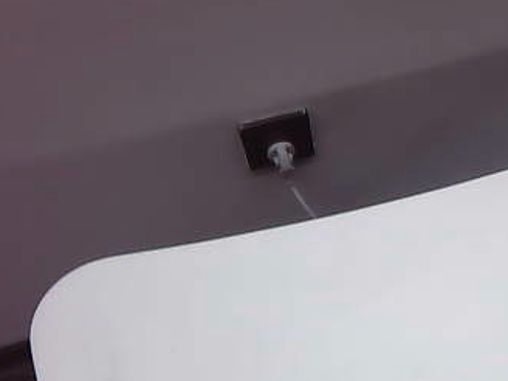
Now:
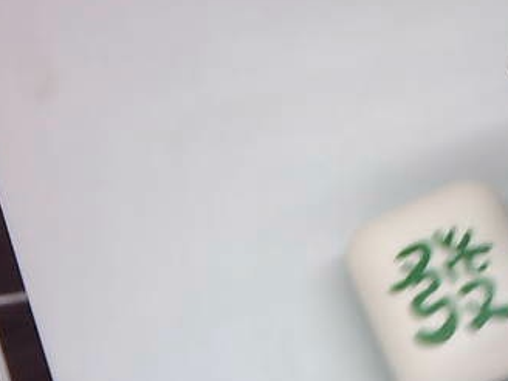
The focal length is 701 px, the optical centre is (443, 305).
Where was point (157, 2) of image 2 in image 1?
[223, 293]
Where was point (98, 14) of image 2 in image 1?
[167, 308]
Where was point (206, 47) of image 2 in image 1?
[268, 334]
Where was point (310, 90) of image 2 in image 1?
[366, 371]
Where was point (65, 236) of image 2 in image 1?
out of view
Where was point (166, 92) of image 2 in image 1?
out of view
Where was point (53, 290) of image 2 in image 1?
out of view
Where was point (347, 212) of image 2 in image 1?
out of view
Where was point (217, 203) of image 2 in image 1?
out of view
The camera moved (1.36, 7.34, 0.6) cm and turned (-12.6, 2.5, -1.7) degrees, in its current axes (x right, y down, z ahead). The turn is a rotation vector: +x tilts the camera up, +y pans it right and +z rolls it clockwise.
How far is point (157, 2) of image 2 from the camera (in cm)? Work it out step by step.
In image 1: (223, 293)
Lens distortion: small
Corrected for the turn = (223, 293) rotated by (12.6, -2.5, 1.7) degrees = (184, 127)
Parallax in y = 127 - 2 = 125 px
Pixels from centre = 127 - 305 = -178 px
Depth = (focal length * move down - pixels from centre * move ahead) / parallax = (701 * 7.34 - (-178) * 0.6) / 125 = (5145.34 - (-106.8)) / 125 = 5252.14 / 125 = 42.0 cm
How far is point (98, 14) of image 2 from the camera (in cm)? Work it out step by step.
In image 1: (167, 308)
Lens distortion: small
Corrected for the turn = (167, 308) rotated by (12.6, -2.5, 1.7) degrees = (126, 141)
Parallax in y = 141 - 14 = 127 px
Pixels from centre = 141 - 305 = -164 px
Depth = (focal length * move down - pixels from centre * move ahead) / parallax = (701 * 7.34 - (-164) * 0.6) / 127 = (5145.34 - (-98.4)) / 127 = 5243.74 / 127 = 41.3 cm
